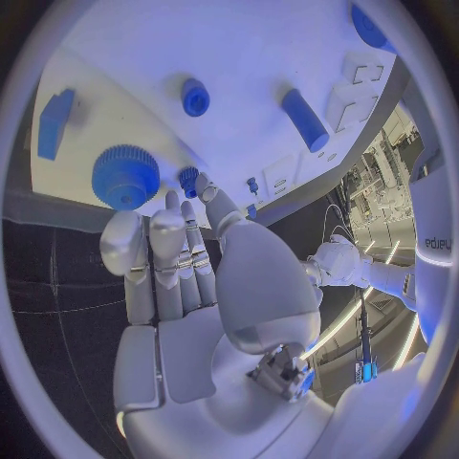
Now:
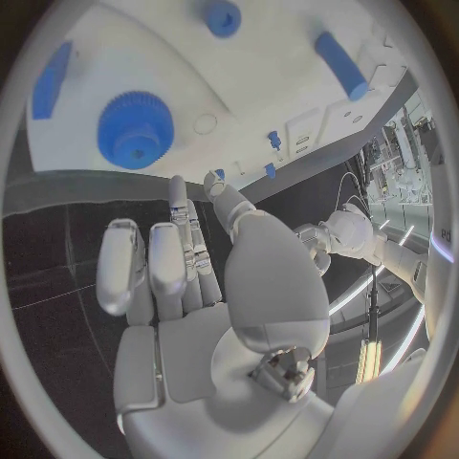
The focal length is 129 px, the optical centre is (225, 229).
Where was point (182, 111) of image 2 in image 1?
[167, 164]
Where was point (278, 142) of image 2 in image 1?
[256, 187]
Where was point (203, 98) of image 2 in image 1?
[185, 153]
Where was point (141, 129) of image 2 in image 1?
[130, 180]
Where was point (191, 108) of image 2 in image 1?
[175, 161]
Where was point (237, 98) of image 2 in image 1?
[215, 155]
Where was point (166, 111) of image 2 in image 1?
[153, 164]
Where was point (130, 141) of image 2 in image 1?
[121, 188]
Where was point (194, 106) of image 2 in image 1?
[178, 160]
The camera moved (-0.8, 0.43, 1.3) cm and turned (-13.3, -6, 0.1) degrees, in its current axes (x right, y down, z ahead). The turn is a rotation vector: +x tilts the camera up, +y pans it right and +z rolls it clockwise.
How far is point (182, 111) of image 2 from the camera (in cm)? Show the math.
In image 1: (167, 164)
Lens distortion: too large to triangulate
Estimated depth: about 8.4 cm
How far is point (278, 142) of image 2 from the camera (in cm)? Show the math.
In image 1: (256, 187)
Lens distortion: too large to triangulate
Estimated depth: about 15.3 cm
